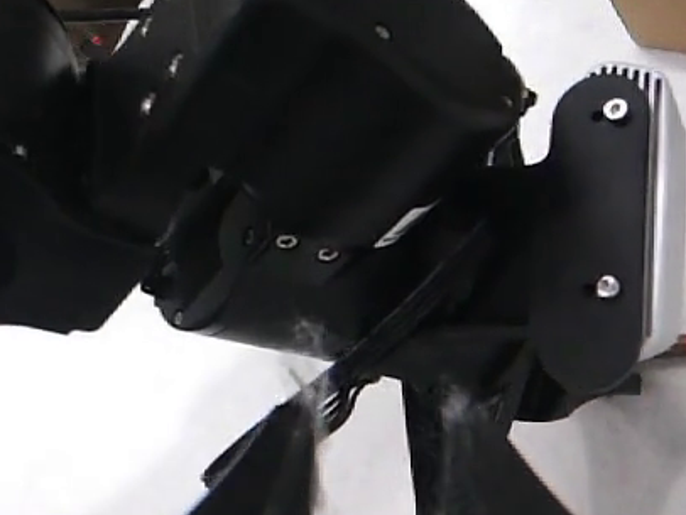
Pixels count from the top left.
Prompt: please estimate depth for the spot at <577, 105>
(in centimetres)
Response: 18.4 centimeters

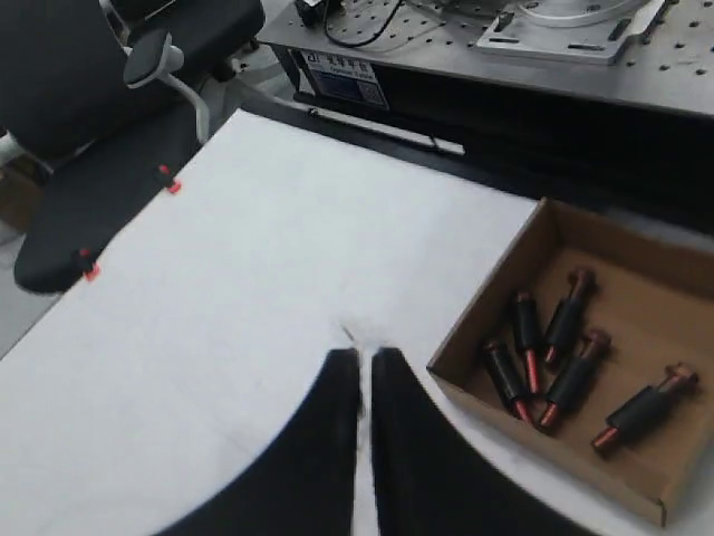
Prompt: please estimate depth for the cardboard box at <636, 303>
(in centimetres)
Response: 36.9 centimeters

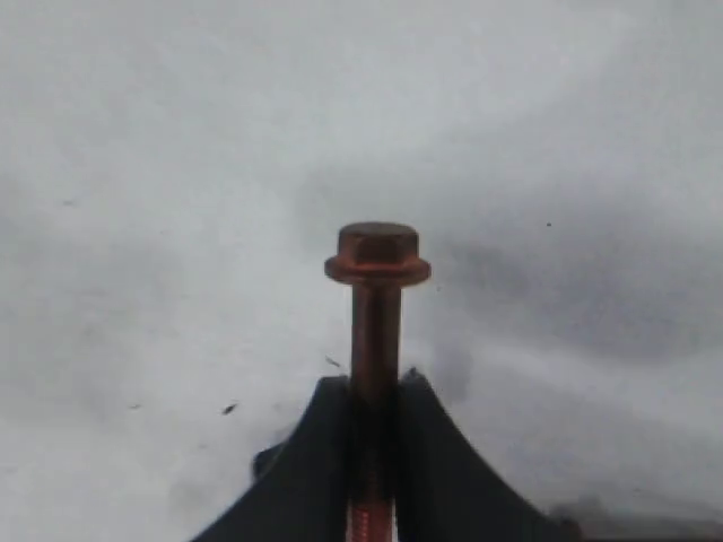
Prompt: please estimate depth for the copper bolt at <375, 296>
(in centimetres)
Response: 9.9 centimeters

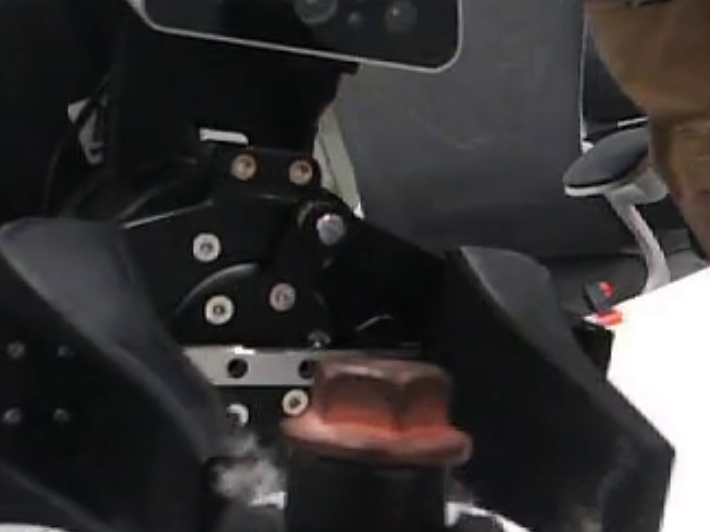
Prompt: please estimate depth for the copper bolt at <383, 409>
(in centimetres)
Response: 10.3 centimeters

